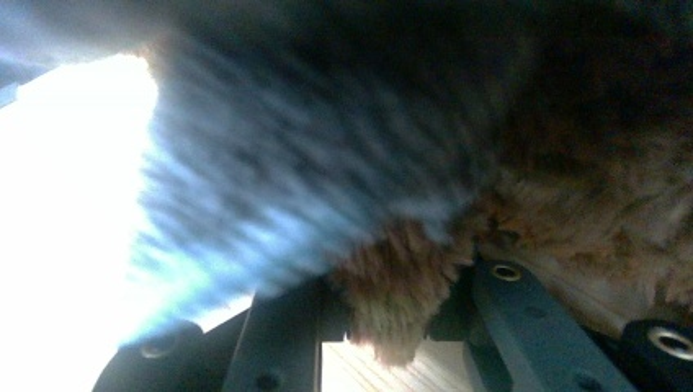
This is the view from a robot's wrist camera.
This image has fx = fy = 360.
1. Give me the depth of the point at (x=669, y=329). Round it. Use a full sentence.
The point at (x=669, y=329) sits 2 inches from the camera.
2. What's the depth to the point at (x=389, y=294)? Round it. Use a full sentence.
The range from the camera to the point at (x=389, y=294) is 3 inches.
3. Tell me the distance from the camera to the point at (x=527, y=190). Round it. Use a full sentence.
Relative to the camera, the point at (x=527, y=190) sits at a depth of 4 inches.
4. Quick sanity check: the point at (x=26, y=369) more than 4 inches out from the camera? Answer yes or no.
Yes
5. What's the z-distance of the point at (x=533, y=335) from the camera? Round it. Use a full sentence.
In this image, the depth of the point at (x=533, y=335) is roughly 2 inches.
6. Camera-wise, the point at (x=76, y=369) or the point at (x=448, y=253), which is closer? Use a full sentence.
The point at (x=76, y=369) and the point at (x=448, y=253) differ in depth, and the closer of them is the point at (x=448, y=253).
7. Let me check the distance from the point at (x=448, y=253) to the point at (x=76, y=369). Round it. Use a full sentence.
The Euclidean distance from the point at (x=448, y=253) to the point at (x=76, y=369) measures 5 inches.
